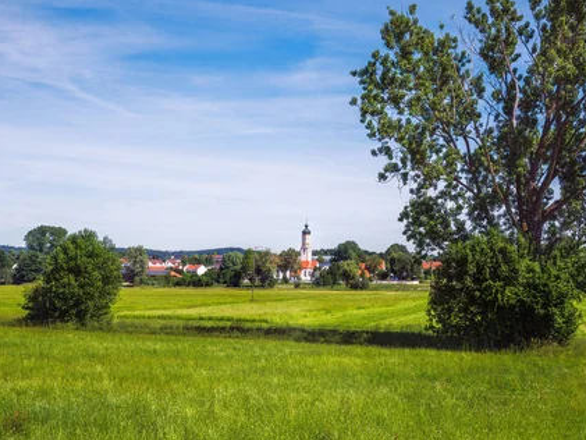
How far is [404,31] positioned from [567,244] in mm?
13520

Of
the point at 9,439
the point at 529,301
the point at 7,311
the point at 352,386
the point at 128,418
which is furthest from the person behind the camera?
the point at 7,311

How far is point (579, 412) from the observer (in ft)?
43.2

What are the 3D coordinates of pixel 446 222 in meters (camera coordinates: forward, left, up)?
(31.47, -8.11, -0.11)

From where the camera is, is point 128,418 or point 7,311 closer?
point 128,418

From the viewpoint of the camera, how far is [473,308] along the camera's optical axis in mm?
27546

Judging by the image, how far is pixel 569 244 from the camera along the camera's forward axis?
29608 millimetres

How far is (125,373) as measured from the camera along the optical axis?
18048 millimetres

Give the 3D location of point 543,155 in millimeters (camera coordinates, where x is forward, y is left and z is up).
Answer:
(30466, -12963, 3345)

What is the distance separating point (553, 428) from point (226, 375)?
953cm

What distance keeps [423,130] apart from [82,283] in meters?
23.2

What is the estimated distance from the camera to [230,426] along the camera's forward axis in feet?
36.8

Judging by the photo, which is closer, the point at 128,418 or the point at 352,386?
the point at 128,418

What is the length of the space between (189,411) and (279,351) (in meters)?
13.3

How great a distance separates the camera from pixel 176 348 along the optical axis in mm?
25952

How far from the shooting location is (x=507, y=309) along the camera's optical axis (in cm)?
2692

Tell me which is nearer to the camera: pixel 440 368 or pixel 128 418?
pixel 128 418

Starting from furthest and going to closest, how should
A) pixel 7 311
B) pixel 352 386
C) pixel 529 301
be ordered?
1. pixel 7 311
2. pixel 529 301
3. pixel 352 386

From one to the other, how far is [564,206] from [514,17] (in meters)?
10.4

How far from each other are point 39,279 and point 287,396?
31420mm

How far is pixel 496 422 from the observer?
1201 centimetres

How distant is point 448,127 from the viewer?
30.4 meters

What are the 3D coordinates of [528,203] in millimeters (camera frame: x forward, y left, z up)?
(30445, -12117, 823)
